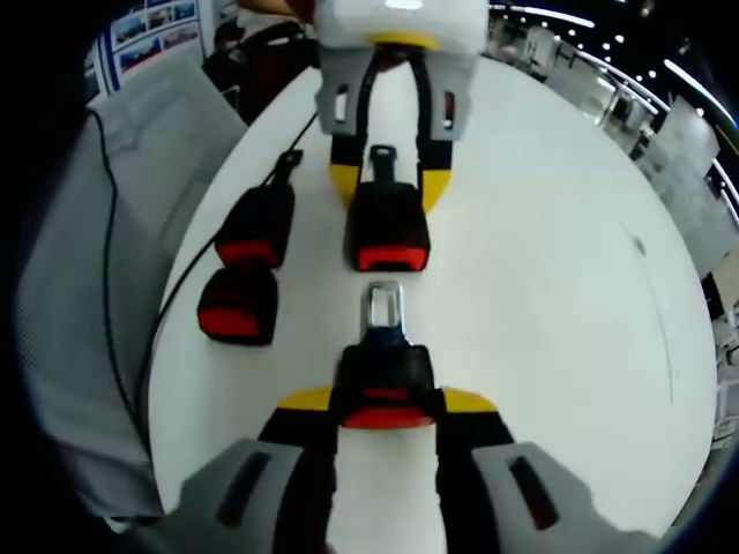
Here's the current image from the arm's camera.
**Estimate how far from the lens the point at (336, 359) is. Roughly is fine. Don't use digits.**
fourteen centimetres

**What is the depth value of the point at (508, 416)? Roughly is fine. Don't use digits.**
thirteen centimetres

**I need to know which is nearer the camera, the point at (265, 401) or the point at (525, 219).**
the point at (265, 401)

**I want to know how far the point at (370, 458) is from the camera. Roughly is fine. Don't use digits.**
twelve centimetres

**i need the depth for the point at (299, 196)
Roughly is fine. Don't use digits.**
twenty-one centimetres

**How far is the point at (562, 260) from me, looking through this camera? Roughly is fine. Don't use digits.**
eighteen centimetres

